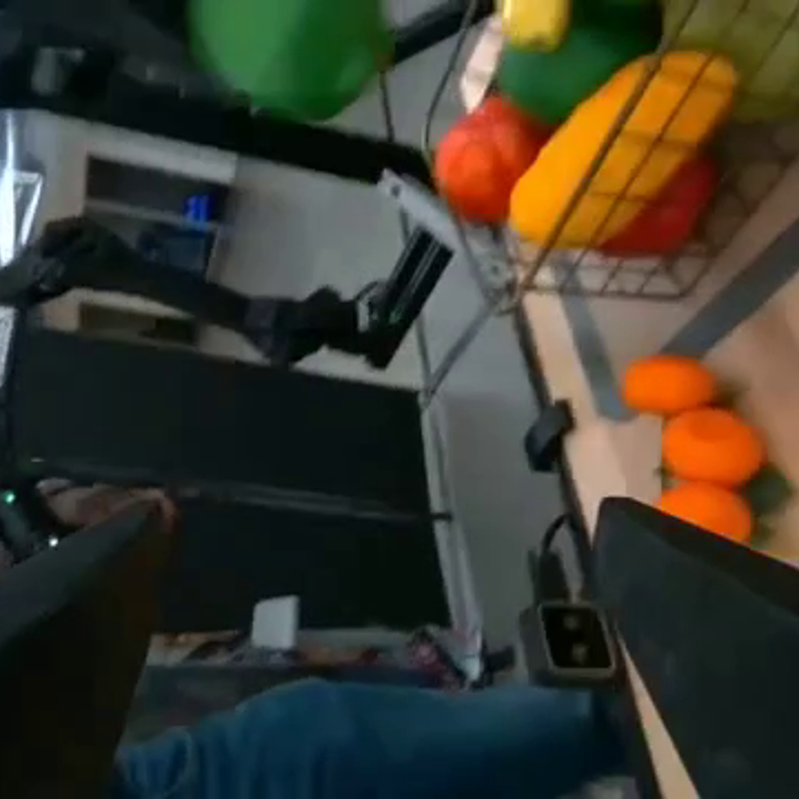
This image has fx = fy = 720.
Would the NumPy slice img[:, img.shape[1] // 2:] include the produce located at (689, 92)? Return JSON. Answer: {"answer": "yes"}
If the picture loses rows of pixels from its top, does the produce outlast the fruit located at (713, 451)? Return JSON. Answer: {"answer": "no"}
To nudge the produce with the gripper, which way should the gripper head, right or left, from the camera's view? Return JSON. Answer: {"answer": "right"}
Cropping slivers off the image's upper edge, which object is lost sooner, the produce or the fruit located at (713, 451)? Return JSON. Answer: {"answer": "the produce"}
